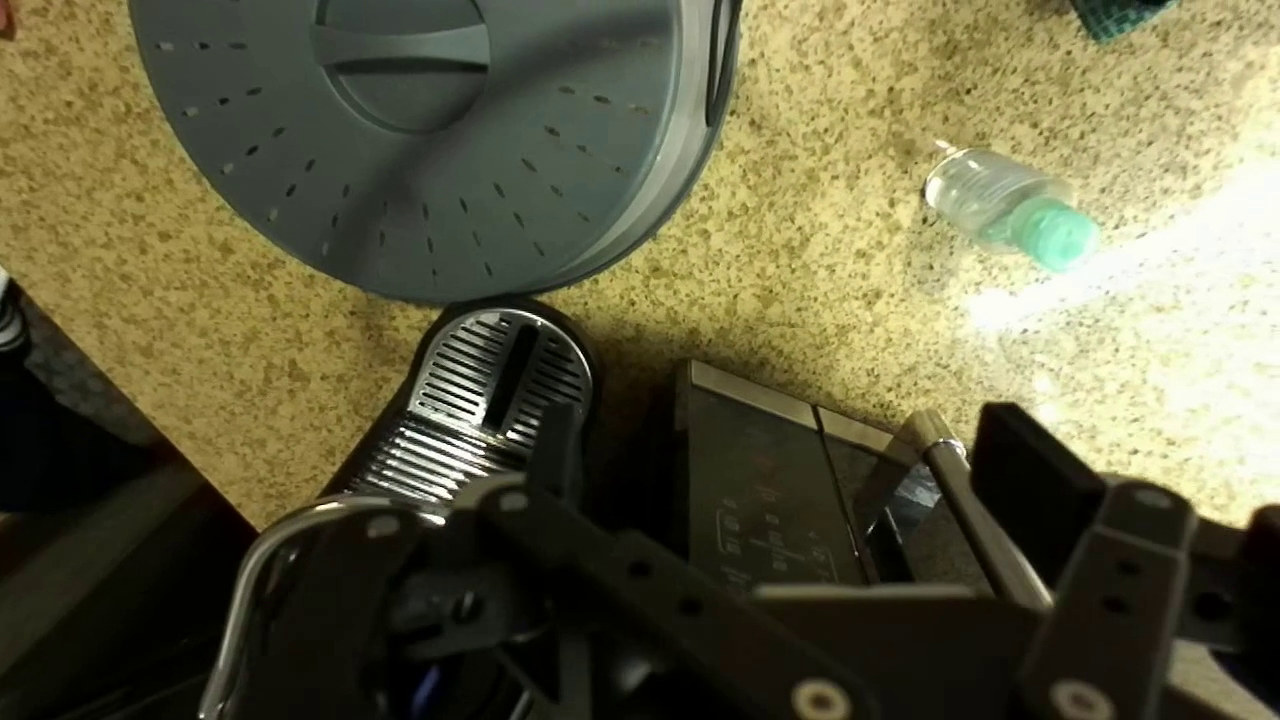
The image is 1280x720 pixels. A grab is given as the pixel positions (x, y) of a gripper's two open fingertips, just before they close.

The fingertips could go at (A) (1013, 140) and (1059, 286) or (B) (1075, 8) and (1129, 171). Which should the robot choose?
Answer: A

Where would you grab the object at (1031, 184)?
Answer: [[1024, 161], [1036, 271]]

